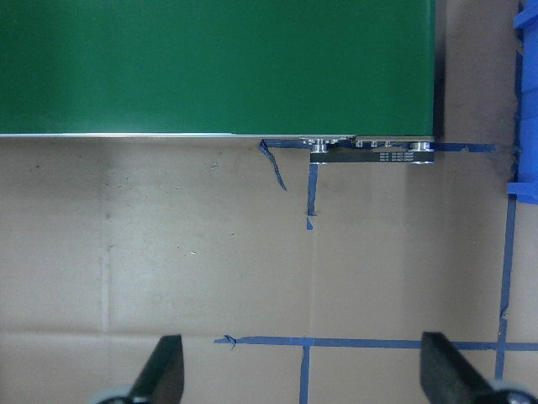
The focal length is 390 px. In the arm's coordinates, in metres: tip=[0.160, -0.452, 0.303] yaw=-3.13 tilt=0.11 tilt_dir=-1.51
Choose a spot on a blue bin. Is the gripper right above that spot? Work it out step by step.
Blue bin: at (525, 188)
Spot straight below the gripper: (283, 249)
Offset right in the image ≈ 0.265 m
Offset up in the image ≈ 0.067 m
Image right, in the arm's axes = (cos(yaw), sin(yaw)) = (cos(-3.13), sin(-3.13)) = (-1.000, -0.012)
Image up, in the arm's axes = (-sin(yaw), cos(yaw)) = (0.012, -1.000)
Move = offset right · image right + offset up · image up = 0.265 · (-1.000, -0.012) + 0.067 · (0.012, -1.000) = (-0.264, -0.070) m
New position = tip + move = (0.160, -0.452) + (-0.264, -0.070) = (-0.104, -0.522) m
Length of the move = √((-0.264)² + (-0.070)²) = 0.273 m
Lined up (within 0.02 m)? 0.273 ≥ 0.02, so no
